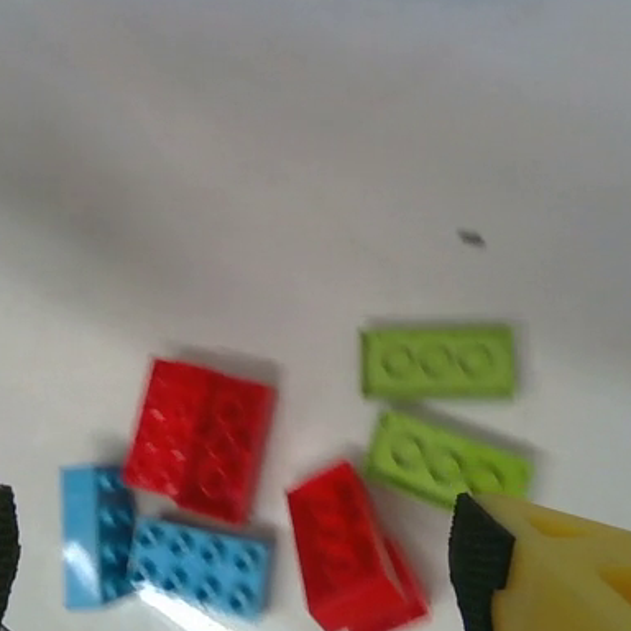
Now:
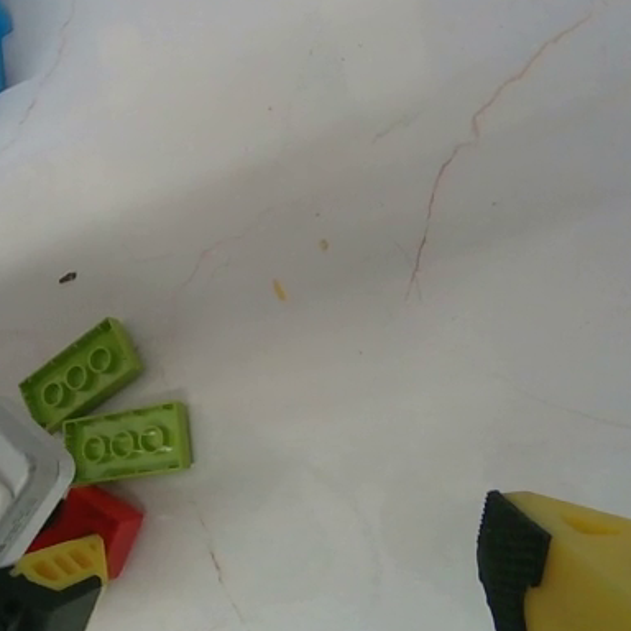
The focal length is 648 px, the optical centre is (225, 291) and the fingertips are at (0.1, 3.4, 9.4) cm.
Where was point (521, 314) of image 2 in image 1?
out of view
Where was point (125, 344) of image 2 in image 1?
[510, 359]
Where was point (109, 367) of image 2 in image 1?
[475, 369]
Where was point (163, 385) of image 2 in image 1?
[520, 427]
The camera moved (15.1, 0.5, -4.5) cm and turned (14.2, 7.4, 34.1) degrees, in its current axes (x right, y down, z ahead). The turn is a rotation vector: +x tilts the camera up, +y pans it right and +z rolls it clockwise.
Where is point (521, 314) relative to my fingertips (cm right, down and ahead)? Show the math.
Match in image 1: out of view, so can't triangulate
Estimated depth ≈ 26.1 cm
Right of the camera = (x - centre x) · depth / focal length = (521 - 225) · 26.1 / 648 = 11.9 cm
Down from the camera = (y - centre y) · depth / focal length = (314 - 291) · 26.1 / 648 = 0.9 cm
Offset = (right, down, depth) - fingertips = (11.9, 0.9, 26.1) - (0.1, 3.4, 9.4) = (11.8, -2.5, 16.7) cm
Is that point where the fingertips would close? no
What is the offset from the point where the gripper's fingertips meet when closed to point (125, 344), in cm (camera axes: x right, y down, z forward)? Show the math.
Match in image 1: (510, 359)
Lens distortion: small
Corrected for the turn = (510, 359) rotated by (-14.2, -7.4, -34.1) degrees = (460, 364)
Parallax in x = 460 - 125 = 335 px
Pixels from centre = 460 - 225 = 235 px
Depth = (focal length · move right - pixels from centre · move ahead) / parallax = (648 · 15.1 - 235 · (-4.5)) / 335 = (9784.8 - (-1057.5)) / 335 = 10842.3 / 335 = 32.4 cm
Right of the camera = (x - centre x) · depth / focal length = (125 - 225) · 32.4 / 648 = -5.0 cm
Down from the camera = (y - centre y) · depth / focal length = (344 - 291) · 32.4 / 648 = 2.6 cm
Offset = (right, down, depth) - fingertips = (-5.0, 2.6, 32.4) - (0.1, 3.4, 9.4) = (-5.1, -0.8, 23.0) cm
Is that point where the fingertips would close? no
